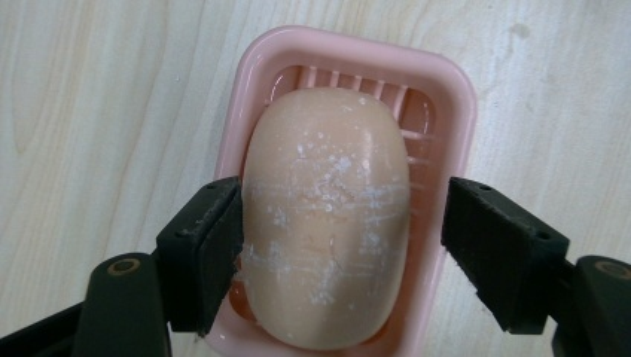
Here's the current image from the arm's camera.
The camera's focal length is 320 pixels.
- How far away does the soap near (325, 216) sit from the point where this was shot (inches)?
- 3.9 inches
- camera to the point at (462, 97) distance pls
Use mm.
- 115 millimetres
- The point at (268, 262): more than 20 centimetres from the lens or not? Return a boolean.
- false
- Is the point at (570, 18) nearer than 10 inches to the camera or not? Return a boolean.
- true
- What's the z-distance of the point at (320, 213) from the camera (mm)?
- 100 millimetres
